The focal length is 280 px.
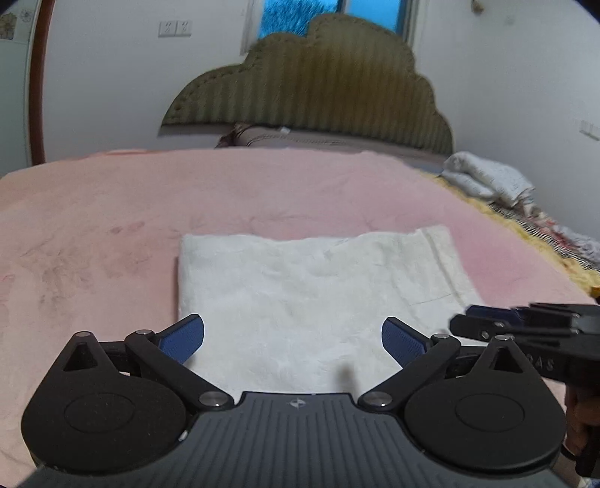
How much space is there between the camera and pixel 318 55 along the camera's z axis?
4.076ft

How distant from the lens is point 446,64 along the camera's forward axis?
5.049 ft

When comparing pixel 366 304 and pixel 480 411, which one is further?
pixel 366 304

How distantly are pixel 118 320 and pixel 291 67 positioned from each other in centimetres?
146.4

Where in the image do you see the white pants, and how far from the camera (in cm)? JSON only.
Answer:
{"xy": [311, 289], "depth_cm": 22.5}

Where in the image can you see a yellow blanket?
(543, 249)

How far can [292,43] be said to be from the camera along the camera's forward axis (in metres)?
1.17

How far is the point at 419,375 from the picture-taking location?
0.225ft

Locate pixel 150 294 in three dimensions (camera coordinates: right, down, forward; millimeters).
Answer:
(-129, 38, 219)

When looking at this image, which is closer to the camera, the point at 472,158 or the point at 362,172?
the point at 362,172

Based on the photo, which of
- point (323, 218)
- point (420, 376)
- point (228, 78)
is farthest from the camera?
point (228, 78)

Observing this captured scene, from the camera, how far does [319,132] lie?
1458 millimetres

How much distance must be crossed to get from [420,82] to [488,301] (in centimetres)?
184.9

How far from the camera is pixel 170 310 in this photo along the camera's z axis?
209mm

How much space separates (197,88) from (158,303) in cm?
130.4

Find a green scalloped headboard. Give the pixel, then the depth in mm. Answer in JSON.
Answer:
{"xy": [311, 86], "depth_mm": 1328}

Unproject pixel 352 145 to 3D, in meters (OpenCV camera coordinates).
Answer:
(0.275, -0.531, 1.330)

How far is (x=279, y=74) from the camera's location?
4.060ft

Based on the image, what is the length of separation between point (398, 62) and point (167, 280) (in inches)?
73.19

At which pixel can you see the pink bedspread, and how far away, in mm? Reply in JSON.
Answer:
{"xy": [112, 225], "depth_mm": 296}

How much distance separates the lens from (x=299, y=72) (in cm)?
126.4
